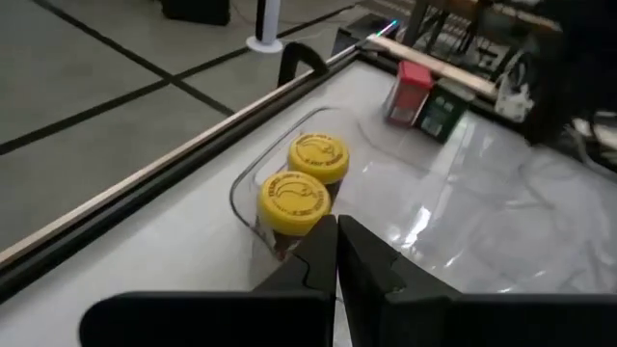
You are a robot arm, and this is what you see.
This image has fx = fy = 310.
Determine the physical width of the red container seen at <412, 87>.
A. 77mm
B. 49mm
B. 49mm
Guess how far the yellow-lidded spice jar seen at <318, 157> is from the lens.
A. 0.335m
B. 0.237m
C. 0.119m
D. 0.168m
B. 0.237m
